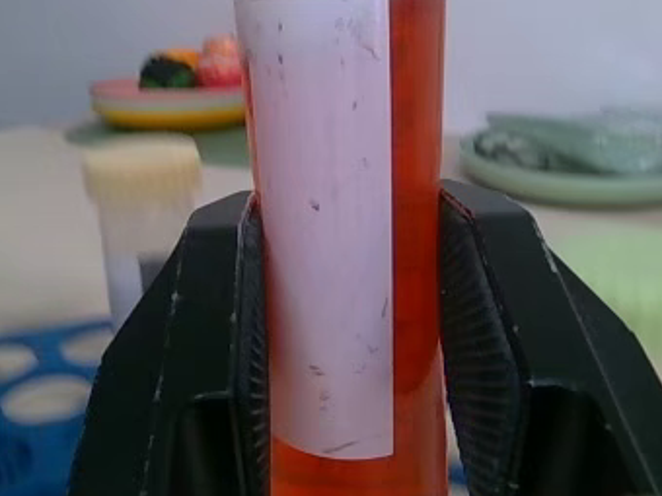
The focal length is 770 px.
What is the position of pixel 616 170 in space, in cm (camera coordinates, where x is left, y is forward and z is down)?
(-19.0, 52.1, -5.2)

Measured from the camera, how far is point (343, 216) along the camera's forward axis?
82 millimetres

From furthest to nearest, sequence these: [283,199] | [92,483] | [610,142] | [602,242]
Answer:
[610,142], [602,242], [283,199], [92,483]

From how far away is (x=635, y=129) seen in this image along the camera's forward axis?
535 mm

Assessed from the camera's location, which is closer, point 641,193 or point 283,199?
point 283,199

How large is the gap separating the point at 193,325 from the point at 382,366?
2.9 centimetres

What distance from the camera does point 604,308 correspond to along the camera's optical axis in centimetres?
7.4

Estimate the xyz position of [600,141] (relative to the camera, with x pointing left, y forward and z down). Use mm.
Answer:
(-181, 523, -72)

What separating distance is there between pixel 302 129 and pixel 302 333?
0.082 ft

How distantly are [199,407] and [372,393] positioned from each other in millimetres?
35

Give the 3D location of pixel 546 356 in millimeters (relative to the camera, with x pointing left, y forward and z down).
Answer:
(-18, 68, 9)

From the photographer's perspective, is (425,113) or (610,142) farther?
(610,142)

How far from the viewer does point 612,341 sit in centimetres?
7.0

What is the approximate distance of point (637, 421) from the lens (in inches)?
2.57

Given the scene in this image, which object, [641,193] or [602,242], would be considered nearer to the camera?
[602,242]

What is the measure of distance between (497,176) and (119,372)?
52.1cm

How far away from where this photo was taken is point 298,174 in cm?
8.2

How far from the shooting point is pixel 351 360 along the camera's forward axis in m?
0.09

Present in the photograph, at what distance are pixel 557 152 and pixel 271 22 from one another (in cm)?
49.8

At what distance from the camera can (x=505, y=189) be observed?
1.853ft

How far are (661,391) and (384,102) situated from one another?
3.8cm

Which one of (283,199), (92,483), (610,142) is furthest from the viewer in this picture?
(610,142)

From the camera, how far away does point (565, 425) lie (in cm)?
6.7
